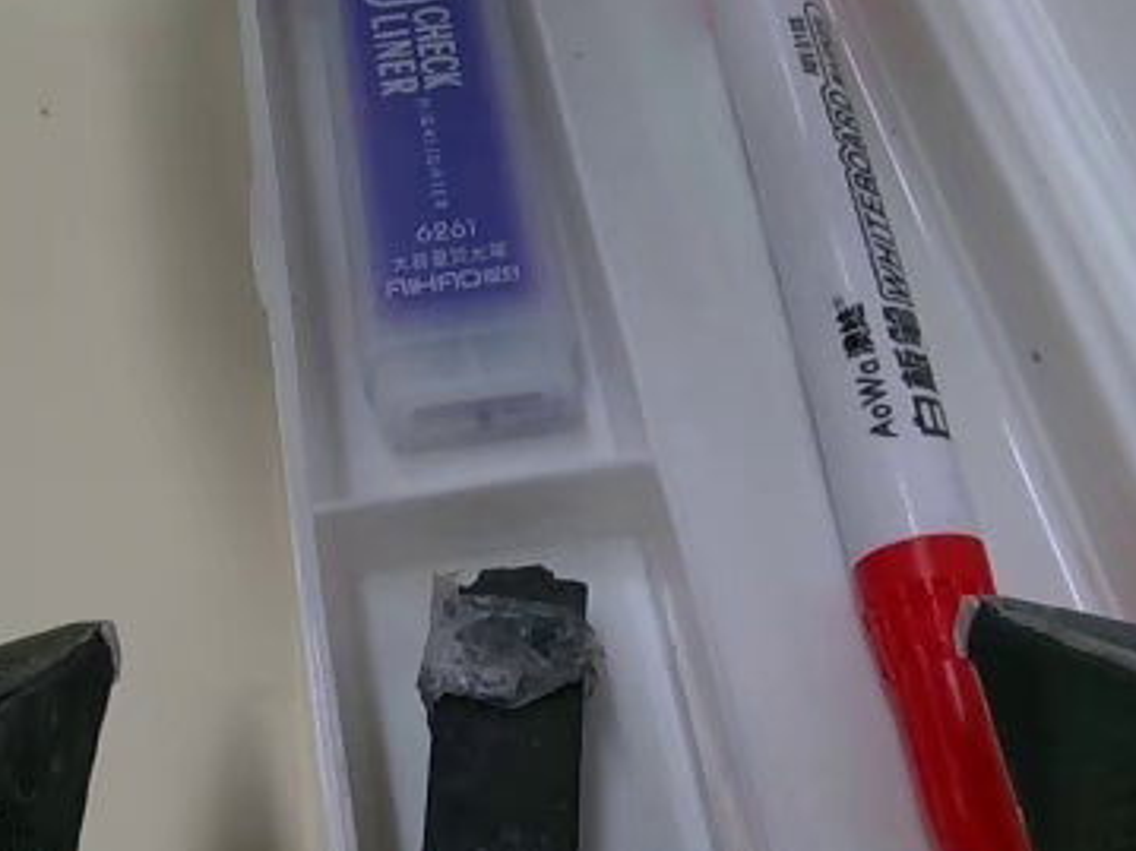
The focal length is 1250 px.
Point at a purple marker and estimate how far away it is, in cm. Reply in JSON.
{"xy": [463, 327], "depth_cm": 14.1}
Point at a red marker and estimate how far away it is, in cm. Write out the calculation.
Pixel: (865, 362)
Edges: (813, 406), (932, 374)
Apparent span = sqrt((932 - 813)^2 + (406 - 374)^2) = 123 px
True span: about 1.3 cm
Depth = focal length * true span / apparent span = 1250 * 1.3 / 123 = 13.2 cm
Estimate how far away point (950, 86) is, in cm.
15.6
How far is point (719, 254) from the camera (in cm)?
15.7
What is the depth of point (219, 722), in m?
0.14
